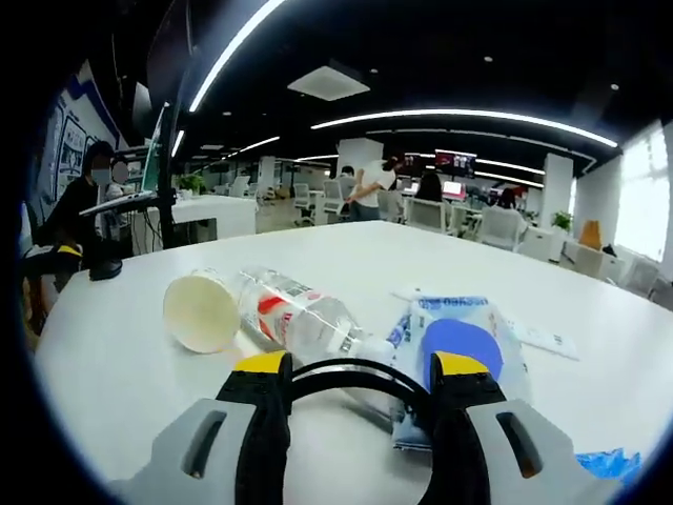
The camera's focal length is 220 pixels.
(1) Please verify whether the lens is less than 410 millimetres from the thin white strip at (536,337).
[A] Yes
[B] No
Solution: [A]
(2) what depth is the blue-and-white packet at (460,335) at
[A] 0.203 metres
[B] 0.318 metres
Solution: [A]
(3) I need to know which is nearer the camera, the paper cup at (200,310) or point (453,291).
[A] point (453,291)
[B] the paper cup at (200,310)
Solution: [B]
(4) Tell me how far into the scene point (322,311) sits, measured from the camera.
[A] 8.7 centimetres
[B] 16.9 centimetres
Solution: [B]
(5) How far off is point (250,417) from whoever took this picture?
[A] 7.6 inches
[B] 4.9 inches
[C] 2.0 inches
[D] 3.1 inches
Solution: [C]
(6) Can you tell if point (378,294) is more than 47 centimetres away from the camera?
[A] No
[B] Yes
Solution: [A]
